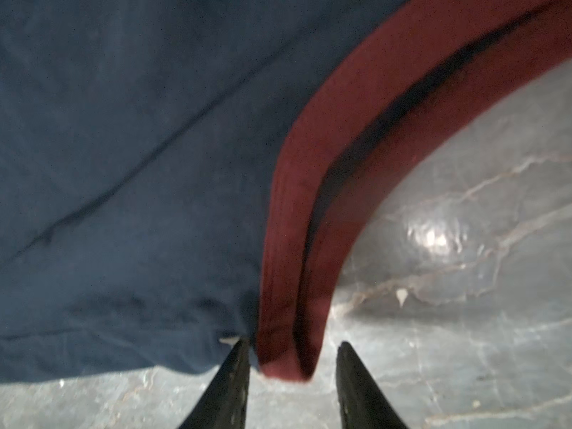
### Work out which of the point at <18, 371> and the point at <212, 153> is closer to the camera.
the point at <212, 153>

### Work out which of the point at <43, 118> and the point at <541, 136> is closer to the camera.
the point at <541, 136>

### Work out which of the point at <240, 85> and the point at <413, 353> is closer to the camera.
the point at <240, 85>

### The point at <18, 371> and the point at <202, 177>: distance?
8.7 inches

